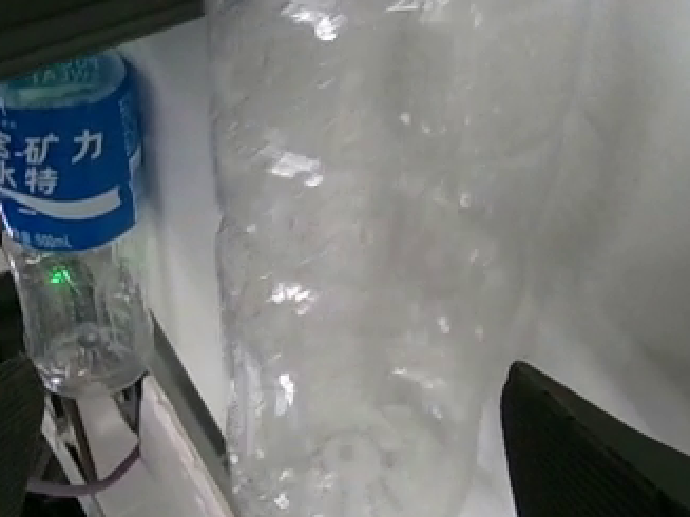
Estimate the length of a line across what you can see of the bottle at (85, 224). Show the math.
True size ≈ 5.5 cm
Opposite edges: (5, 233), (135, 219)
Apparent size = sqrt((135 - 5)^2 + (233 - 219)^2) = 131 px
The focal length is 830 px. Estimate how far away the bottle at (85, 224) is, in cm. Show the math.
Depth = focal length * true size / apparent size = 830 * 5.5 / 131 = 34.8 cm
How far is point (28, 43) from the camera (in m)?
0.207
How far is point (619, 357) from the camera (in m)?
0.168
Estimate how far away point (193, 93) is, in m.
0.298
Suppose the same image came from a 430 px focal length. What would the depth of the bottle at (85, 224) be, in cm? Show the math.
Depth = focal length * true size / apparent size = 430 * 5.5 / 131 = 18.1 cm
